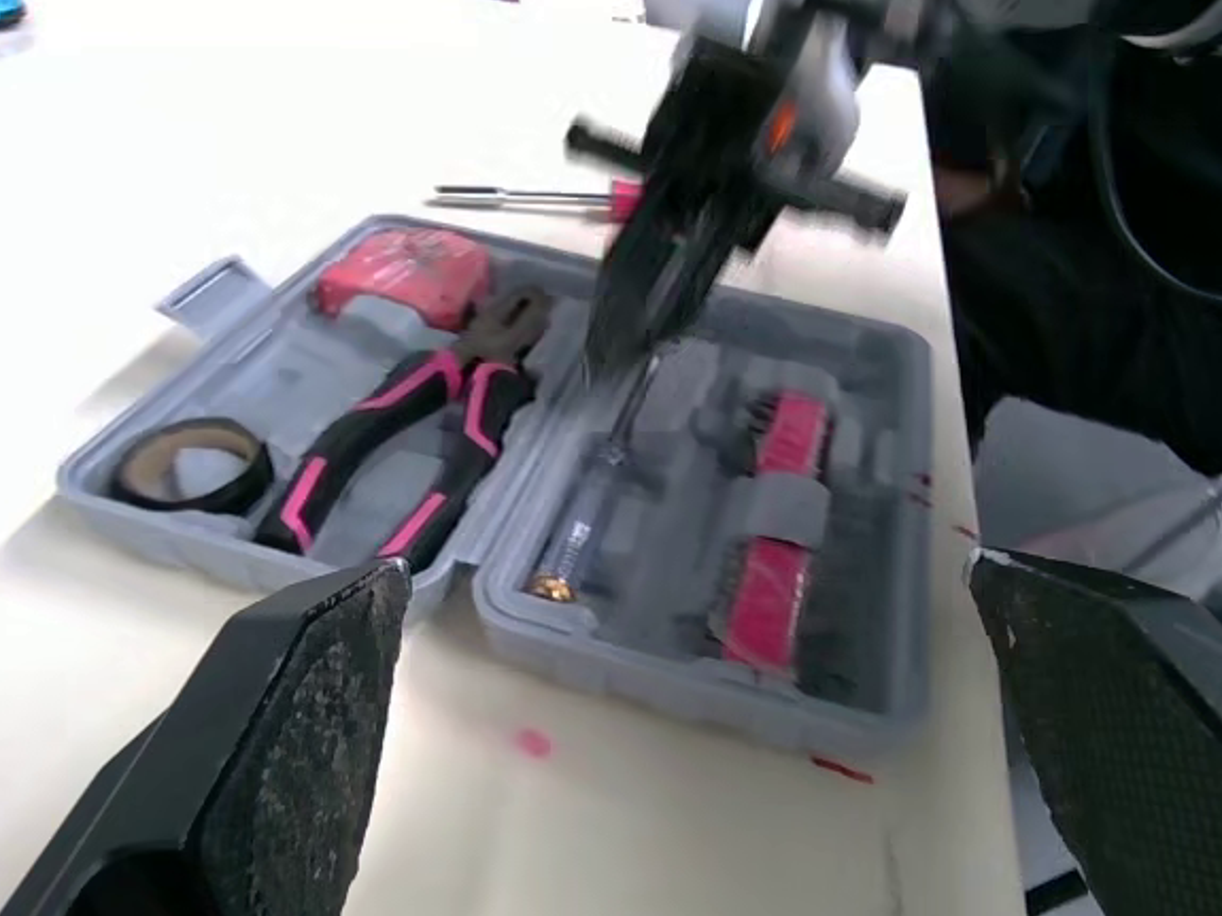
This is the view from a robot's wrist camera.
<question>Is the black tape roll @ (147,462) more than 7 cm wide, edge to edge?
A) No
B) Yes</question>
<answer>A)</answer>
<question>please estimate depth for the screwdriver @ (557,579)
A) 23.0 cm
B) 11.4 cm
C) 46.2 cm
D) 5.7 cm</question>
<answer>A)</answer>
